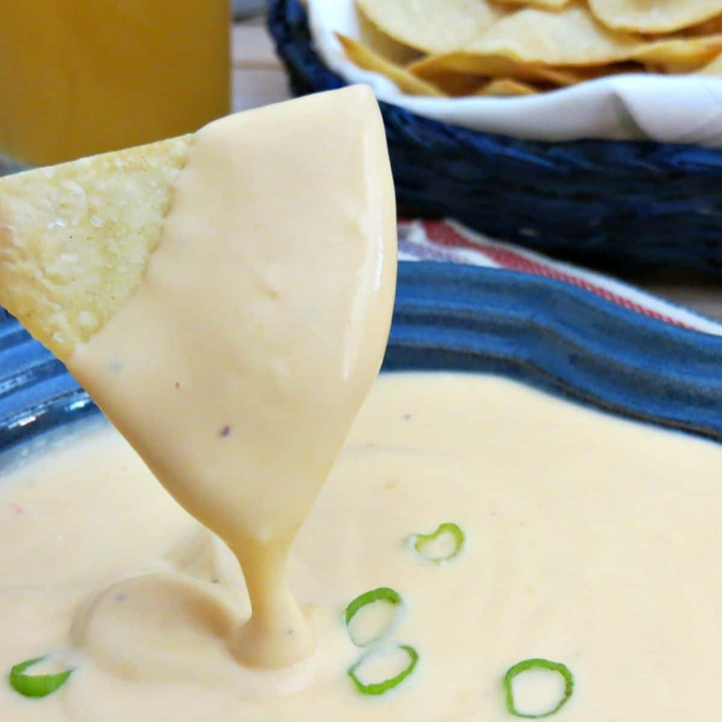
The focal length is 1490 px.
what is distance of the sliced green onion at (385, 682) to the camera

I'd say 23.3 cm.

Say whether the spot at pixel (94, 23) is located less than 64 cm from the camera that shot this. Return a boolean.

True

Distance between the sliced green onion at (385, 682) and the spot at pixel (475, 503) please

Roughly 4.6 cm in a straight line.

